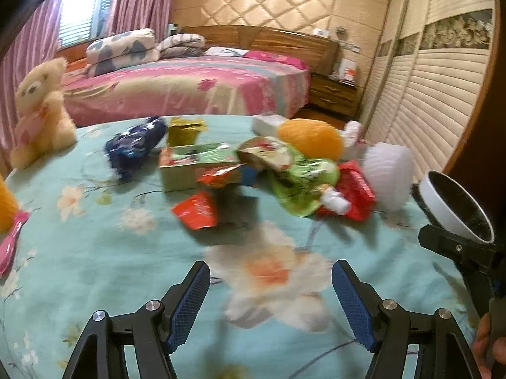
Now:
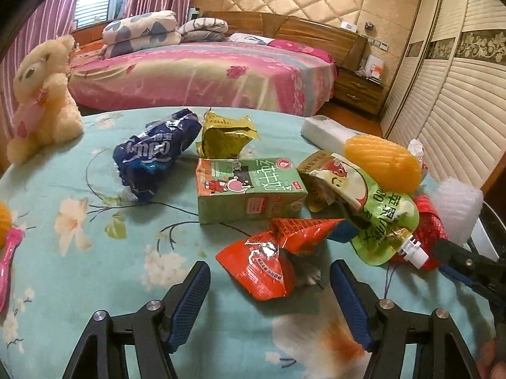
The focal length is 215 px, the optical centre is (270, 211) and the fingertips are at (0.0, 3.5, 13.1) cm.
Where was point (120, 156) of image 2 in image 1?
[109, 147]
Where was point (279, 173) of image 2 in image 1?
[219, 152]
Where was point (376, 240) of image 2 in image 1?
[299, 195]
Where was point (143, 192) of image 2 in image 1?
[123, 172]
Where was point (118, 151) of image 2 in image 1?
[107, 144]
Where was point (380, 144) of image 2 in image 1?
[301, 125]
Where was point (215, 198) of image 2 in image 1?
[171, 169]
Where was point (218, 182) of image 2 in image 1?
[175, 160]
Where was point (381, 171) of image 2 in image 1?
[303, 143]
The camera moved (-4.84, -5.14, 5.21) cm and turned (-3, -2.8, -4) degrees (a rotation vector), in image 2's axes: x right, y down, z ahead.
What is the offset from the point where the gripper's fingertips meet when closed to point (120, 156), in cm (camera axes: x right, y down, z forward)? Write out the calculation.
Same point in image 1: (109, 147)
Lens distortion: too large to triangulate
Depth ≈ 14.3 cm
Right of the camera ≈ -12.6 cm
Down from the camera ≈ -4.7 cm
From the fingertips = (right, down, depth) - fingertips = (-12.6, -4.7, 14.3) - (0.0, 3.5, 13.1) = (-12.6, -8.2, 1.2) cm
Between the fingers? no
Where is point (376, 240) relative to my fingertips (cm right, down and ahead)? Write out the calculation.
Same point in image 1: (299, 195)
Lens distortion: too large to triangulate
Depth ≈ 16.6 cm
Right of the camera ≈ 9.0 cm
Down from the camera ≈ 2.5 cm
From the fingertips = (right, down, depth) - fingertips = (9.0, 2.5, 16.6) - (0.0, 3.5, 13.1) = (9.0, -1.0, 3.5) cm
Between the fingers? no
